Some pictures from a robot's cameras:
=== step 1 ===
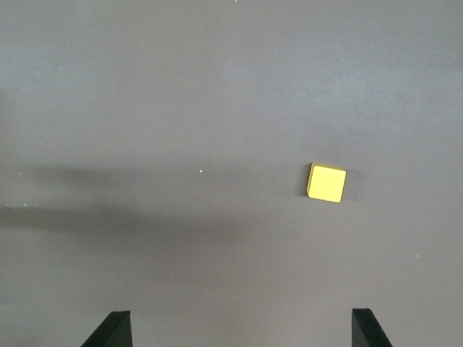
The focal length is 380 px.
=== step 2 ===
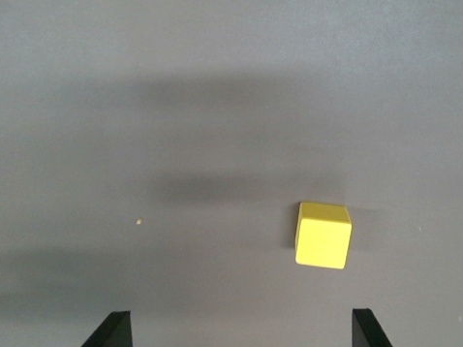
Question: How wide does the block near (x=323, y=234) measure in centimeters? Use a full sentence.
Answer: Measured across, the block near (x=323, y=234) comes to 5.3 cm.

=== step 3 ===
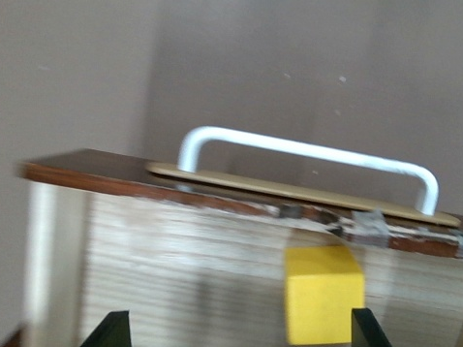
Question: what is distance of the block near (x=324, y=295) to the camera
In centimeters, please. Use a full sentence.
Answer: From the lens, the block near (x=324, y=295) is about 22.8 cm away.

